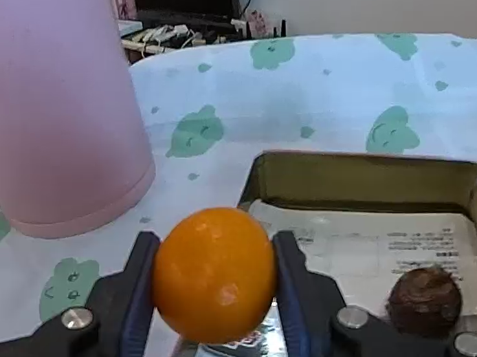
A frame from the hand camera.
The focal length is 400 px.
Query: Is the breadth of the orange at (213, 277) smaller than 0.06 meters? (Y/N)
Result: Y.
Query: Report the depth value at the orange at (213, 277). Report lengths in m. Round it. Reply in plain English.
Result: Estimated at 0.09 meters.
